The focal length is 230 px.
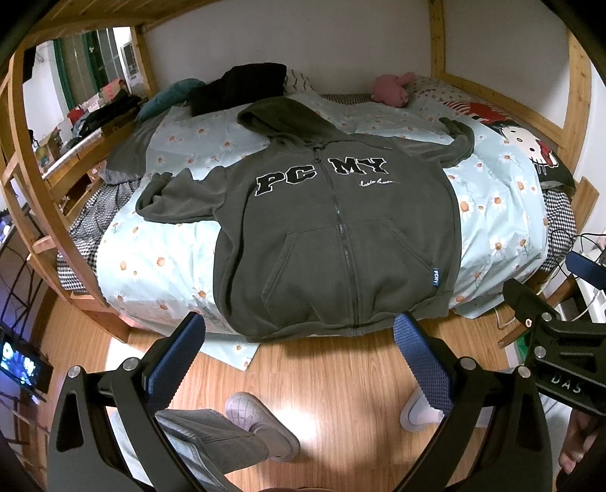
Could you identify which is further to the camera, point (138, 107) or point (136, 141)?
point (138, 107)

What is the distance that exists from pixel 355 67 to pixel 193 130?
1.098m

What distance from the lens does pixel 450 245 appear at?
16.37 inches

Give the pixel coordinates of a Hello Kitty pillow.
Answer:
(523, 144)

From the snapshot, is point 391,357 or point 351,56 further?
point 351,56

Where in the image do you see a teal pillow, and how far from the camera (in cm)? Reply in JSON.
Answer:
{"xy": [167, 98], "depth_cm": 87.7}

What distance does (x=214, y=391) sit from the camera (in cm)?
67.4

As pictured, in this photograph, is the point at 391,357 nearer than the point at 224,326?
No

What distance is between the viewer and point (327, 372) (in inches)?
27.19

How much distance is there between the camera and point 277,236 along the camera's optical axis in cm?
45.1

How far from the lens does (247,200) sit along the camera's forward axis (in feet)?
1.669

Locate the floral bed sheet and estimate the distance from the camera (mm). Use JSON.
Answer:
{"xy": [152, 261], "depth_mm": 464}

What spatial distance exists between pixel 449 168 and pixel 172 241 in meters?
0.732

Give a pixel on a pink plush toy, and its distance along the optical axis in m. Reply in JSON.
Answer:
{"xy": [390, 89], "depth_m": 0.913}

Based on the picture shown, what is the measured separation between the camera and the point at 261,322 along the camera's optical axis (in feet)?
1.498

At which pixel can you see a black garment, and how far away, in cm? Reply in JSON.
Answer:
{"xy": [239, 87], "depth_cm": 84.5}

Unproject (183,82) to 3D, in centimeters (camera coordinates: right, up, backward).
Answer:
(-61.5, 89.4, -87.7)

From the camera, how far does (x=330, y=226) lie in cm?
44.8

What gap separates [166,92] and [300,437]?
1612mm

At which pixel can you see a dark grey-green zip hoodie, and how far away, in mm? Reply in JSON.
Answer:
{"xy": [333, 227], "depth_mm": 446}

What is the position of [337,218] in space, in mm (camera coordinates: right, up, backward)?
(73, 66, -454)

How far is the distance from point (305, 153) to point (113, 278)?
63.9 cm

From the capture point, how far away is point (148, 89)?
1028 mm
